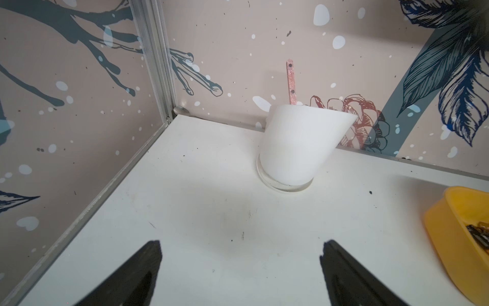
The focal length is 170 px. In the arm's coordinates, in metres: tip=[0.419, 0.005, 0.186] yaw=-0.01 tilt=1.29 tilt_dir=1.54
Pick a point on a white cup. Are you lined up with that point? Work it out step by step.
White cup: pixel (298, 142)
Going straight down, the gripper lands at: (229, 303)
Offset right in the image ≈ 0.088 m
Offset up in the image ≈ 0.156 m
Image right, in the arm's axes = (cos(yaw), sin(yaw)) = (cos(-0.01), sin(-0.01)) = (1.000, -0.010)
Image up, in the arm's axes = (-sin(yaw), cos(yaw)) = (0.010, 1.000)
Move = offset right × image right + offset up × image up = 0.088 × (1.000, -0.010) + 0.156 × (0.010, 1.000) = (0.090, 0.155) m
New position = tip + move = (0.419, 0.005) + (0.090, 0.155) = (0.509, 0.160) m
Length of the move = √(0.090² + 0.155²) = 0.179 m
Lined up (within 0.02 m)? 0.179 ≥ 0.02, so no
